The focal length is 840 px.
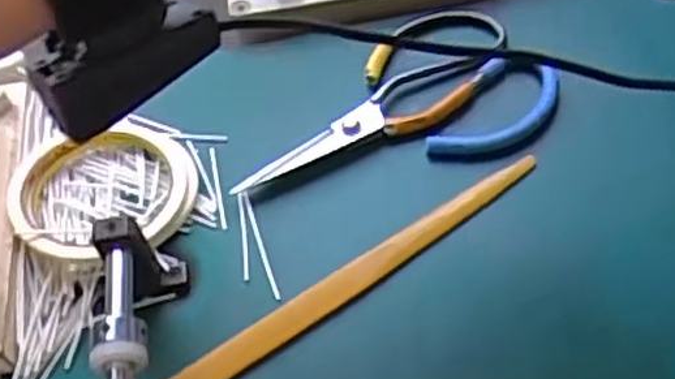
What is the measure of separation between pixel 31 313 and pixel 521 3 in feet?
1.130

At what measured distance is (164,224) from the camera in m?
0.444

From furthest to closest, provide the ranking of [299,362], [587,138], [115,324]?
[587,138] > [299,362] > [115,324]

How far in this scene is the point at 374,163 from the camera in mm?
472

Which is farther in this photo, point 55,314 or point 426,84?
point 426,84

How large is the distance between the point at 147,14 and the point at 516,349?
0.849ft

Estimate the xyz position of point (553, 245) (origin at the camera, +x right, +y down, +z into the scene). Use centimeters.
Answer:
(11.6, 3.0, 44.6)

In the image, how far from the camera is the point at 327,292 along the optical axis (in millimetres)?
418

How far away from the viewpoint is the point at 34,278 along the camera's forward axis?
17.08 inches

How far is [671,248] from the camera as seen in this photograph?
445 millimetres

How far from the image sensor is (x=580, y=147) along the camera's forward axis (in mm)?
455

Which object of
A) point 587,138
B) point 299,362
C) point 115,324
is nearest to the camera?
point 115,324

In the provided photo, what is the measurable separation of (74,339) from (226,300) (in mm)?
77

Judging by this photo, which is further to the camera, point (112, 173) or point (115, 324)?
point (112, 173)

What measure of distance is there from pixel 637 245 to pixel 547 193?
56 millimetres

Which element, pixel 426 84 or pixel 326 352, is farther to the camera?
pixel 426 84

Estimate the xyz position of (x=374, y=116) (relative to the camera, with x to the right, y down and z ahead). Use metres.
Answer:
(0.021, -0.042, 0.483)

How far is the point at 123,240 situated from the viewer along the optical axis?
390mm

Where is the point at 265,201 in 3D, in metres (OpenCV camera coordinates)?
(-0.040, 0.006, 0.461)

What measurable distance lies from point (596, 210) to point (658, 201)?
0.034 metres

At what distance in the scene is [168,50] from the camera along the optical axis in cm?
31.9

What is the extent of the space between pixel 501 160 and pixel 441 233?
0.190 feet

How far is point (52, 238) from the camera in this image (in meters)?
0.432
